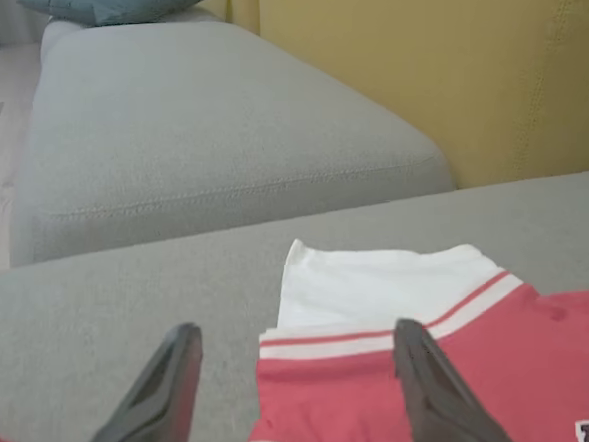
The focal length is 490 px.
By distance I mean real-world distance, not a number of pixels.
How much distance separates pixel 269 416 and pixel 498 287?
0.517ft

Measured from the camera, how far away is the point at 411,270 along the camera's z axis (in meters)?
0.313

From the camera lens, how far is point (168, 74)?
0.862 m

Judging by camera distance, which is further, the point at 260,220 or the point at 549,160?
the point at 549,160

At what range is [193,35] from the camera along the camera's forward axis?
4.051ft

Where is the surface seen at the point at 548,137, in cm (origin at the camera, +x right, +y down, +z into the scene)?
(31.5, -10.3, 62.3)

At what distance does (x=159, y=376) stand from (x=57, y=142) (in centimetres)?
62.3

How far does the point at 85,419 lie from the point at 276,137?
1.517ft

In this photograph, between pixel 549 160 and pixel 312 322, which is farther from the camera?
pixel 549 160

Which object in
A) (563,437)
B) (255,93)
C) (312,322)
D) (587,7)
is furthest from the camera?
(255,93)

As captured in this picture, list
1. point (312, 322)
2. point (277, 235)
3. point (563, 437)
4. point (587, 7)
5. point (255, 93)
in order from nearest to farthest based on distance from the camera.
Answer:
point (563, 437)
point (312, 322)
point (277, 235)
point (587, 7)
point (255, 93)

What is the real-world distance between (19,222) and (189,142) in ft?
0.696

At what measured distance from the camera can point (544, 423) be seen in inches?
8.37

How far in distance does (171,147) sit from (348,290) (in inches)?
14.64

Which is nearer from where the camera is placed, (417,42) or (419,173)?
(419,173)

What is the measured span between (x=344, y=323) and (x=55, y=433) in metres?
0.154

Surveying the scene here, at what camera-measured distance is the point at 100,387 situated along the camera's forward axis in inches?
9.38

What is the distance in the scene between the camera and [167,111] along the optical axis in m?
0.687

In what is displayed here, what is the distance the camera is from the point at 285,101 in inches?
29.19

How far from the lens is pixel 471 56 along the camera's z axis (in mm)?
672

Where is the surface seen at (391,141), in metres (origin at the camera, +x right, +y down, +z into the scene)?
(0.127, -0.102, 0.660)

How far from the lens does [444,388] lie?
0.263ft

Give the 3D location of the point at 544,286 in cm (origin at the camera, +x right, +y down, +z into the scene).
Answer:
(16.1, 4.2, 31.0)
